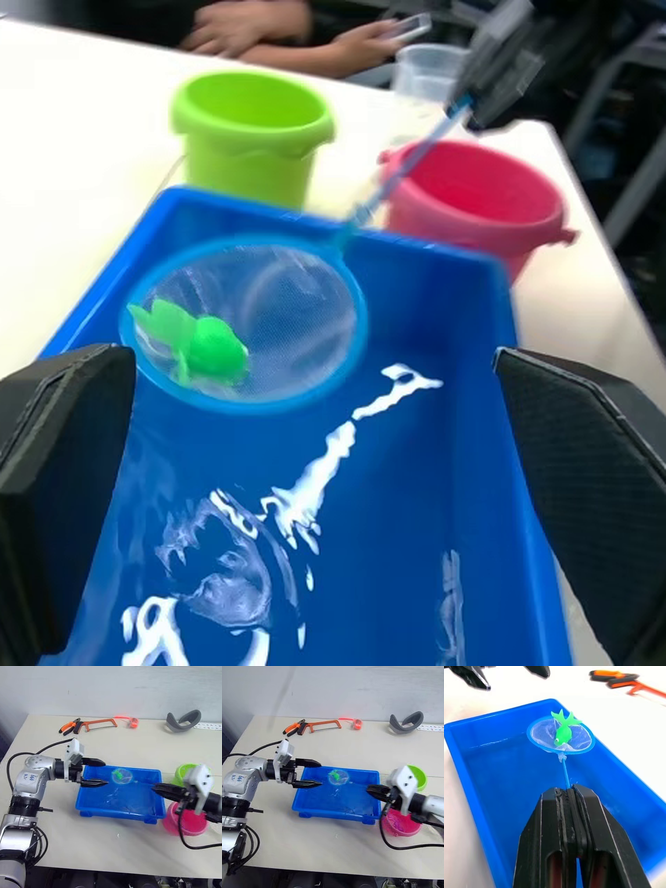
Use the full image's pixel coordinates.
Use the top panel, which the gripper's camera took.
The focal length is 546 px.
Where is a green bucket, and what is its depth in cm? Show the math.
Pixel: (253, 131)
Endpoints: (170, 115), (317, 150)
Apparent span = sqrt((317 - 170)^2 + (150 - 115)^2) = 151 px
Real span: about 9.5 cm
Distance = focal length * real span / apparent span = 546 * 9.5 / 151 = 34.4 cm
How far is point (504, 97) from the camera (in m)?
0.21
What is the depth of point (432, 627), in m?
0.20
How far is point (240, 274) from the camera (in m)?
0.21
